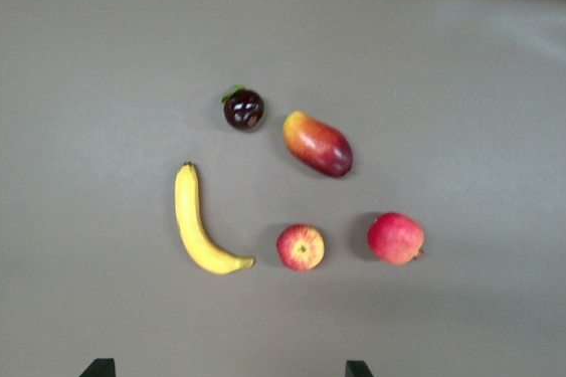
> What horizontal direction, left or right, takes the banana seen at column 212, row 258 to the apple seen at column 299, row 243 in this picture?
Right
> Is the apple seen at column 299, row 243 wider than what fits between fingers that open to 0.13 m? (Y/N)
N
